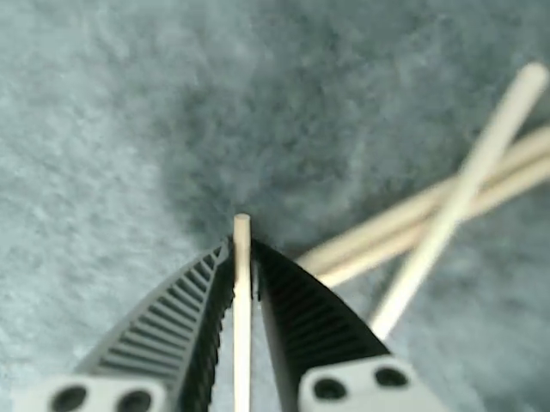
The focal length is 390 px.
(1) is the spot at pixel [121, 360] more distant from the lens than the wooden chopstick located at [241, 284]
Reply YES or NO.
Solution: NO
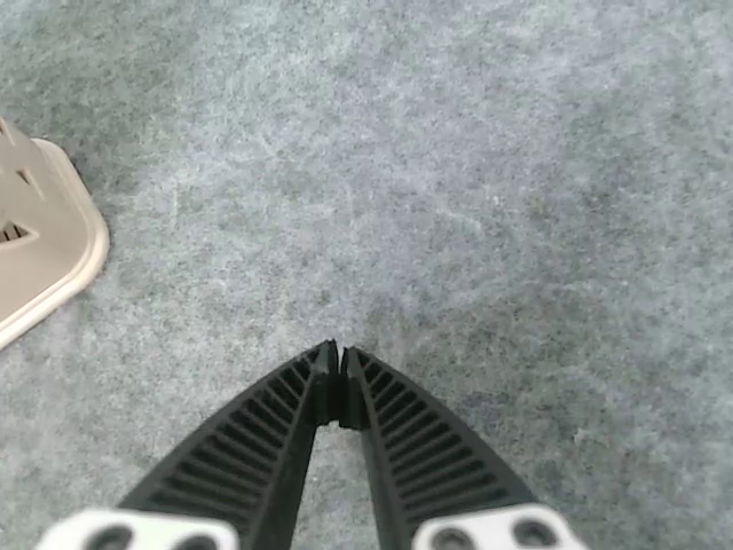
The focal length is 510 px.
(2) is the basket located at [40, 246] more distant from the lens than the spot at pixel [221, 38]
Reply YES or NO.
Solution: NO
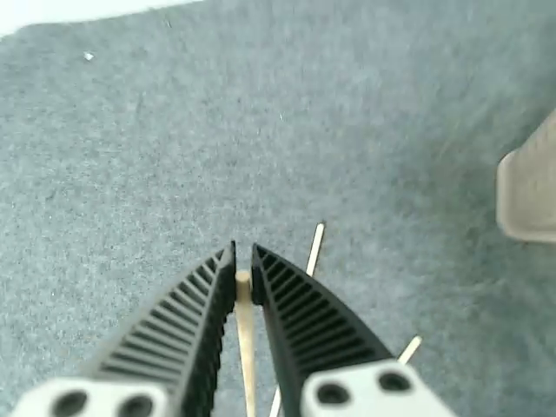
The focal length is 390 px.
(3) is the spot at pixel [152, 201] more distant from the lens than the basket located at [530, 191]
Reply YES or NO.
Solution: YES
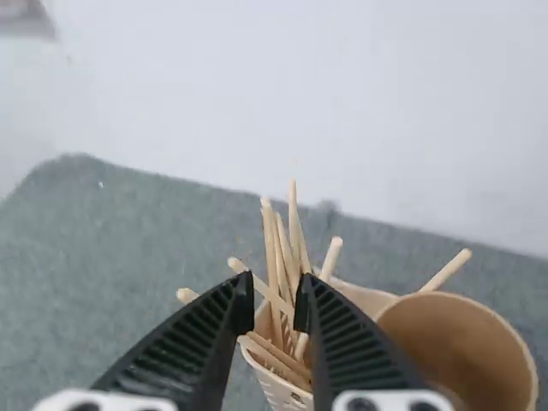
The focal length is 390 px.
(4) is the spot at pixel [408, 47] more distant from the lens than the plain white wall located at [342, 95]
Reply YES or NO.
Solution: NO
